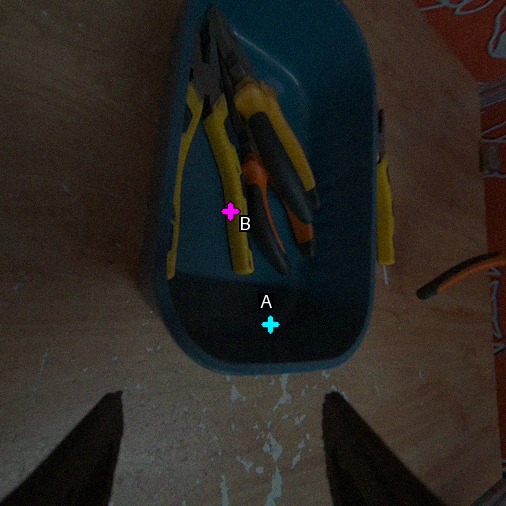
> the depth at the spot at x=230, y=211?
20.7 centimeters.
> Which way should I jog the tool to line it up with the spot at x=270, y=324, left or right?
Right.
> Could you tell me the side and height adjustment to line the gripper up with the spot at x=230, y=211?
Right 0.9 centimeters; up 1.6 centimeters.
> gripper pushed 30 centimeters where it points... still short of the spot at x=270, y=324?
Nope.
